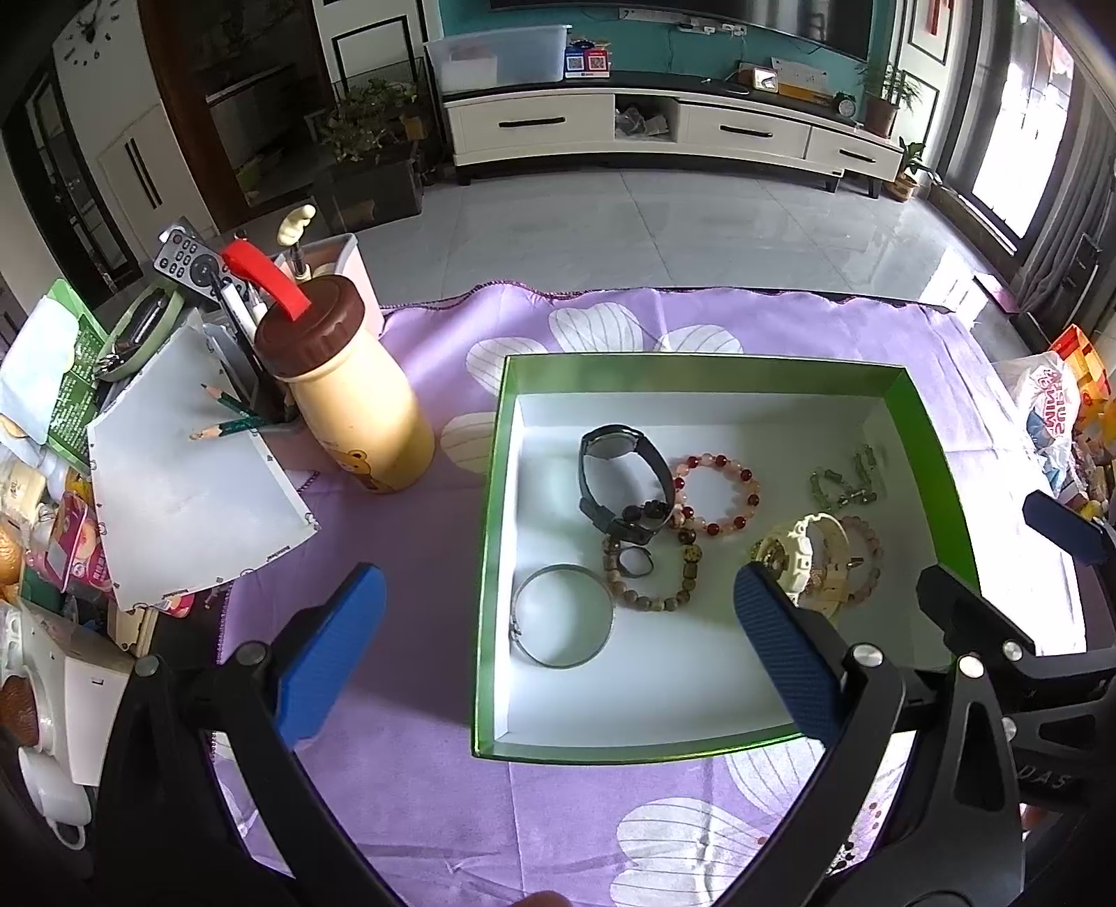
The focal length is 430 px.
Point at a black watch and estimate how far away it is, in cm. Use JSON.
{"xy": [606, 442], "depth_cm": 26.1}
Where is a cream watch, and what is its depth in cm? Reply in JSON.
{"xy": [785, 549], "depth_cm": 20.3}
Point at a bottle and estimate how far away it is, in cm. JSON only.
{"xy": [354, 395], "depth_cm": 20.7}
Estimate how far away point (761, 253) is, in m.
1.151
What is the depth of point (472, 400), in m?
0.315
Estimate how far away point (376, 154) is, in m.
1.237
